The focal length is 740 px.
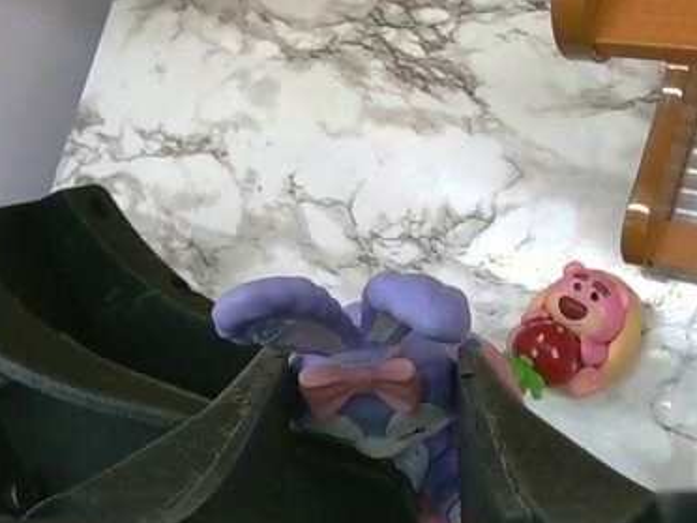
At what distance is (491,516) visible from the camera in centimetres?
8.2

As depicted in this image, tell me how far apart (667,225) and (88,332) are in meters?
0.245

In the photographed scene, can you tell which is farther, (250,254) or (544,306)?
(250,254)

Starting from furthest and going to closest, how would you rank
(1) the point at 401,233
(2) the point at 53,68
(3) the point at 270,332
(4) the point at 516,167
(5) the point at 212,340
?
(2) the point at 53,68 > (1) the point at 401,233 > (4) the point at 516,167 > (5) the point at 212,340 > (3) the point at 270,332

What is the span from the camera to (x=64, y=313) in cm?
20.0

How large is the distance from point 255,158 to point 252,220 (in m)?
0.043

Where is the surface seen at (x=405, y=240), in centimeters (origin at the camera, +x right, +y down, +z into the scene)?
(3.4, -1.2, 42.6)

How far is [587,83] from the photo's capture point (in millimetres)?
381

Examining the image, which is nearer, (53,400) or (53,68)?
(53,400)

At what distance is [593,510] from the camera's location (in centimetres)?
7.0

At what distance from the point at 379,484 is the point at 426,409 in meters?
0.019

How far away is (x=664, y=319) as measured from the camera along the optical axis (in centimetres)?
33.7

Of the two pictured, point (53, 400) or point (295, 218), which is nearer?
point (53, 400)

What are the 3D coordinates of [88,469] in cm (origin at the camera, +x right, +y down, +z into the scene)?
(-5.4, 4.4, 15.8)

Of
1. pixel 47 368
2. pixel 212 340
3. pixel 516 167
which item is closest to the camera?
pixel 47 368

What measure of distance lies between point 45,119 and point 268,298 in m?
0.594

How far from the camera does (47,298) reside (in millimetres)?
197

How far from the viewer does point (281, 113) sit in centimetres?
49.8

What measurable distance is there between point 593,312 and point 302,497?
21.1 cm

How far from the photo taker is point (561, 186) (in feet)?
1.242

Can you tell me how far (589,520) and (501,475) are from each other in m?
0.018

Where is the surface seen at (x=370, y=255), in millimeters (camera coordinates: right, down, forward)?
(13, -3, 437)

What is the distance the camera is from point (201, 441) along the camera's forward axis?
9.9 cm
